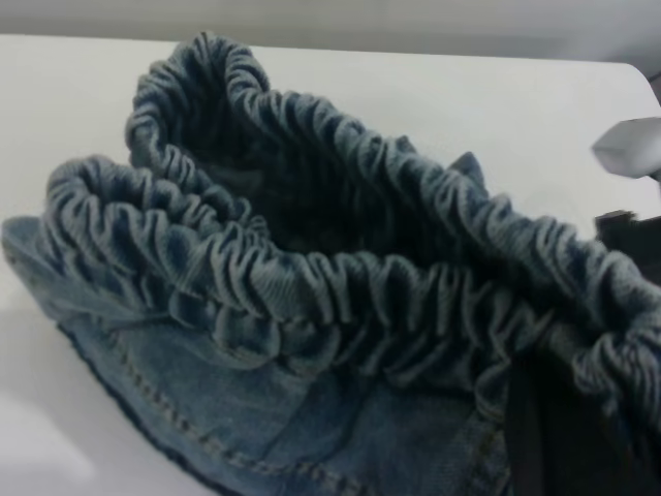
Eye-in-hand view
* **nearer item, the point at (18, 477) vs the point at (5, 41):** The point at (18, 477)
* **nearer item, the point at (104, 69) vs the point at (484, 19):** The point at (104, 69)
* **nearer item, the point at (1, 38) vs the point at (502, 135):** The point at (1, 38)
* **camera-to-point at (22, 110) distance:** 14 in
